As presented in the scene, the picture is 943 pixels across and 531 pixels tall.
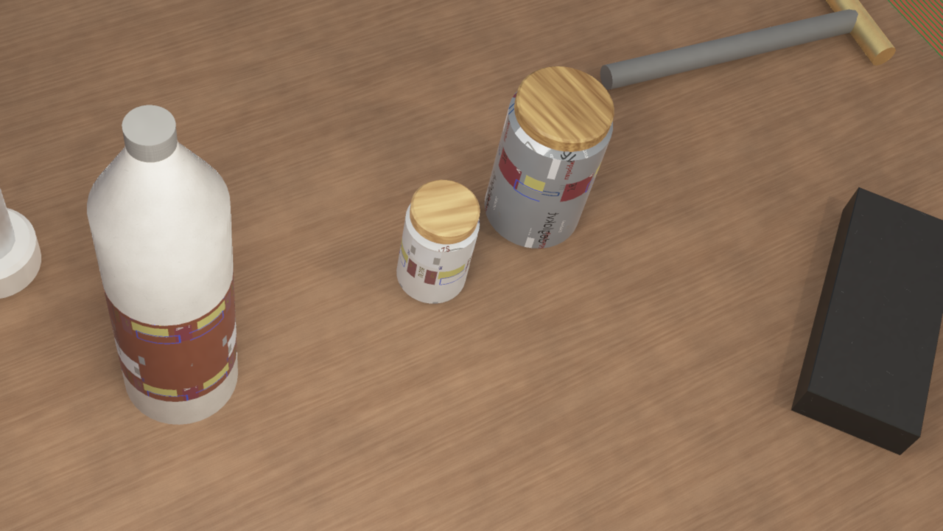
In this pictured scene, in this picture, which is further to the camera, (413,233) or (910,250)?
(910,250)

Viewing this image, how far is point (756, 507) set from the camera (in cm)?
94.7

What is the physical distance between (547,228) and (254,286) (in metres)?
0.255

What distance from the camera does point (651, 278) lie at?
3.459ft

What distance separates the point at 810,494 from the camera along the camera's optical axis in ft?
3.153

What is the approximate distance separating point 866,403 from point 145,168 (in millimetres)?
612

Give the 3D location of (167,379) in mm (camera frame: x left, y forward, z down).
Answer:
(219, 851, 82)

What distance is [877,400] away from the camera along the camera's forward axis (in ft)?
3.194

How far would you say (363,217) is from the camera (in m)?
1.045

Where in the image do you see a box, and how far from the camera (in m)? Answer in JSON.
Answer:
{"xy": [876, 324], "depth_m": 1.015}

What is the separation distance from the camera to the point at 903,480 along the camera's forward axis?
980mm

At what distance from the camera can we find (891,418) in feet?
3.168

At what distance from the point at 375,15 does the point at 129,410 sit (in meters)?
0.479

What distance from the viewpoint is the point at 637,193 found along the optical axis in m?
1.104

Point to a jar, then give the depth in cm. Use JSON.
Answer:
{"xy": [548, 156], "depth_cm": 94.0}

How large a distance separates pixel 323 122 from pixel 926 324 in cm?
56.8

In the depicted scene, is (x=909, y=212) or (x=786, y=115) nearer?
(x=909, y=212)

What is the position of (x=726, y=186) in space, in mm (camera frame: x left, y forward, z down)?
(-243, 1125, -76)

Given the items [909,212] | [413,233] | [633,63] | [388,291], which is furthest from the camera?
[633,63]
